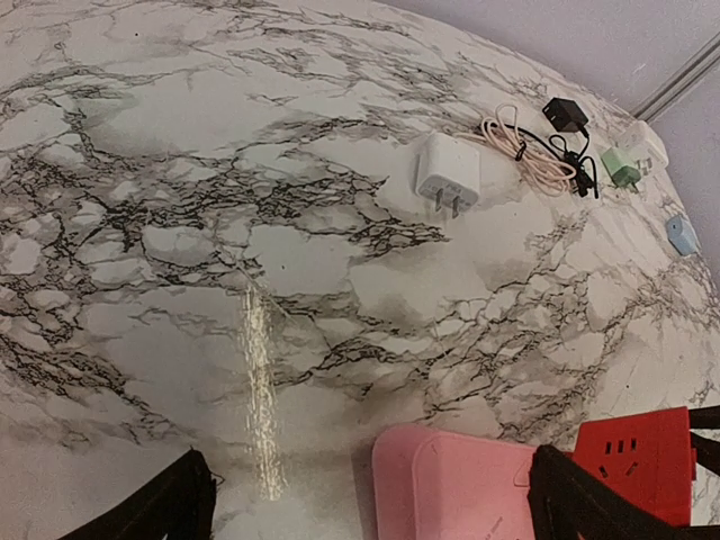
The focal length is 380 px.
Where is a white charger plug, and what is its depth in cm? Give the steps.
Position in the image: (448, 174)
Opposite edges: (417, 171), (479, 179)
Apparent size = √((479 − 417)² + (179 − 171)²) = 63 px
Physical size ≈ 4.2 cm
Depth = focal length × physical size ÷ apparent size = 380 × 4.2 ÷ 63 = 25.3 cm
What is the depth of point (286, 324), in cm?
18.6
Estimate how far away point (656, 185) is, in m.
0.466
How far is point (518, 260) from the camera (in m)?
0.264
